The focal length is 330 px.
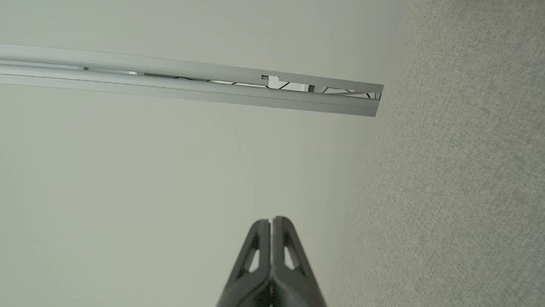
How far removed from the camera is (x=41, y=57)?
665mm

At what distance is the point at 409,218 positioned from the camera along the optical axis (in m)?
0.275

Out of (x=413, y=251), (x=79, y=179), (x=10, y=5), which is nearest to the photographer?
(x=413, y=251)

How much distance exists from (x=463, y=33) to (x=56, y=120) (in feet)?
2.492

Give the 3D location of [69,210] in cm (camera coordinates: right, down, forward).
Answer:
(-50.3, 14.0, 79.1)

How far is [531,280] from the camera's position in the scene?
0.494 ft

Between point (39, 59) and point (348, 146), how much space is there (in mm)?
657

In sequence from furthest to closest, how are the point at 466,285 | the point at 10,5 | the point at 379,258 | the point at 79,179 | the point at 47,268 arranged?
the point at 47,268
the point at 79,179
the point at 10,5
the point at 379,258
the point at 466,285

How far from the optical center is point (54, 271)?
2.812ft

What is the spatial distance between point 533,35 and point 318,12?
51.9 cm

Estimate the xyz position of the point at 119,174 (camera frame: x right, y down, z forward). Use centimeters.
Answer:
(-35.9, 4.9, 76.4)

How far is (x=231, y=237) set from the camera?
0.835 meters

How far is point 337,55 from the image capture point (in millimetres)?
683

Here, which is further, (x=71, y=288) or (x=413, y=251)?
(x=71, y=288)

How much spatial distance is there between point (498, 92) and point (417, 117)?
0.098 meters

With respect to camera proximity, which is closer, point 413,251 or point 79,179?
point 413,251

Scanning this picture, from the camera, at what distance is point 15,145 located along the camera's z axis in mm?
727

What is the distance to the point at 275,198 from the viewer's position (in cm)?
79.5

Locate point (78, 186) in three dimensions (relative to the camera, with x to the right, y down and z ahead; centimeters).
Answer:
(-46.3, 7.8, 76.9)

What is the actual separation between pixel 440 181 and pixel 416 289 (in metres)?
0.086

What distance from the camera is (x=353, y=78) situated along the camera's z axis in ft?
2.295

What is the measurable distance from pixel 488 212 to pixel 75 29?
2.442ft

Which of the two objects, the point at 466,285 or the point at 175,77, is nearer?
the point at 466,285
